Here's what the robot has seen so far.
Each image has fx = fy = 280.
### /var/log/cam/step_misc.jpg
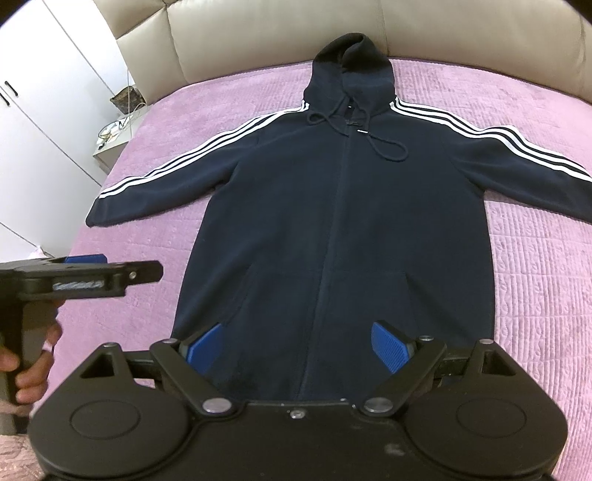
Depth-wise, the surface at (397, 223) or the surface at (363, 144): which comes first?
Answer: the surface at (397, 223)
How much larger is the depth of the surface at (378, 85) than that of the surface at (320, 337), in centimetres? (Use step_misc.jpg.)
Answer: 15.9 cm
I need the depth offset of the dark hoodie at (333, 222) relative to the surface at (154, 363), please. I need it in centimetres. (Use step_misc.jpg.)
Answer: 33.6 cm
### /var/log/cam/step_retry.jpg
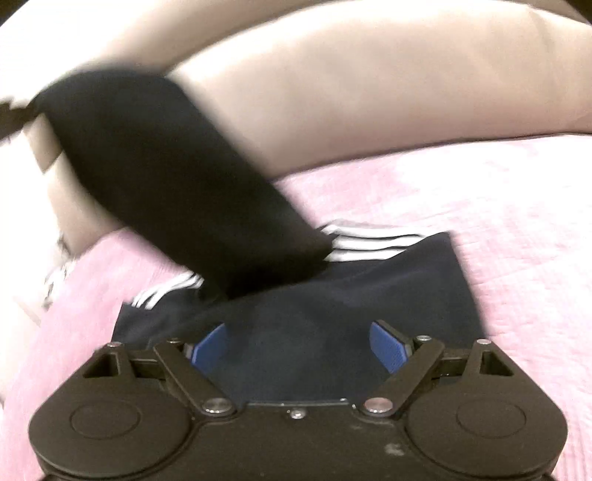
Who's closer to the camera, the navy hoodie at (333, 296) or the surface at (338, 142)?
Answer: the navy hoodie at (333, 296)
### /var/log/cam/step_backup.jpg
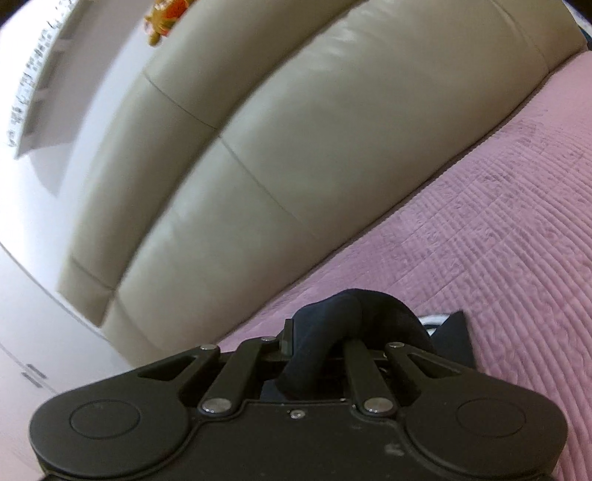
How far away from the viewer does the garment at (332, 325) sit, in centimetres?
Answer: 9.5 cm
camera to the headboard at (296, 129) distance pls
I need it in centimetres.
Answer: 48.2 cm
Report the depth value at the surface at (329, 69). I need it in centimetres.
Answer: 42.4 cm
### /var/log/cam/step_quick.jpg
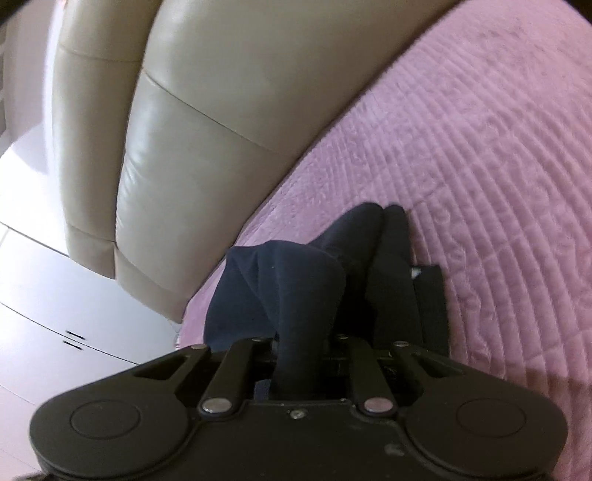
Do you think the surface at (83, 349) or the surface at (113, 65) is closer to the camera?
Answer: the surface at (113, 65)
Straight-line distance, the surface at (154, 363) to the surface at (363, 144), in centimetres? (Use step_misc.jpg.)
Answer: 48.7 cm
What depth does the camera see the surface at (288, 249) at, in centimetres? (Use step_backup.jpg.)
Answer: 57.9 cm
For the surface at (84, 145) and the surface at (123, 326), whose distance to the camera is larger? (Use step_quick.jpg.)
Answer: the surface at (123, 326)
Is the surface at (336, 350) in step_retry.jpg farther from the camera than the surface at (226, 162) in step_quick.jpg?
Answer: no
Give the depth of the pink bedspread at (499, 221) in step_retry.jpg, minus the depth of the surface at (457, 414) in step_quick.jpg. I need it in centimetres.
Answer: 22.2 cm
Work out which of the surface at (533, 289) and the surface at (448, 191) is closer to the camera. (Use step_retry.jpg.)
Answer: the surface at (533, 289)
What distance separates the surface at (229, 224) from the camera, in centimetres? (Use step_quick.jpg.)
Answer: 59.6 cm
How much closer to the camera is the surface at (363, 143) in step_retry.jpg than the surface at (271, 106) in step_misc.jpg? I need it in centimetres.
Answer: 12.2 cm
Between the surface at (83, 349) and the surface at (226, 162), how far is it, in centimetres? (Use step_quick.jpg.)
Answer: 150.0 cm
